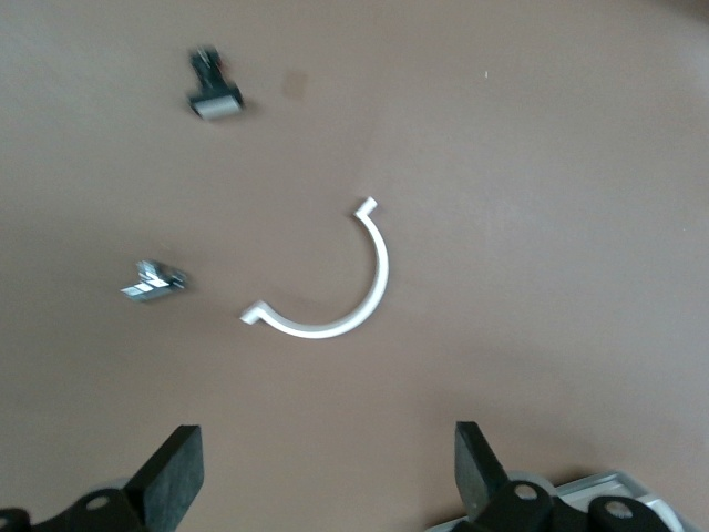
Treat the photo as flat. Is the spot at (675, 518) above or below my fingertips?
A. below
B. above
A
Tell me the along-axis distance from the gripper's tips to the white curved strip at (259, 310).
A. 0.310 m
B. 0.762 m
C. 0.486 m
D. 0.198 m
A
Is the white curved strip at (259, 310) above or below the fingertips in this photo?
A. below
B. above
B
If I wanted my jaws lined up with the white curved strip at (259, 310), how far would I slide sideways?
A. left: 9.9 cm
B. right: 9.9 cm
A
